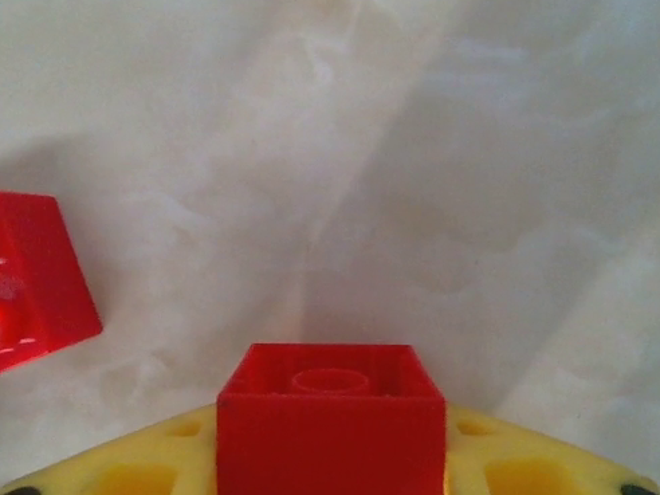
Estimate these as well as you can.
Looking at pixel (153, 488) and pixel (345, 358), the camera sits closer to pixel (153, 488).
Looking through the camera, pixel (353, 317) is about 10.7 centimeters away.
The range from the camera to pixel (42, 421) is 11.2 centimeters.
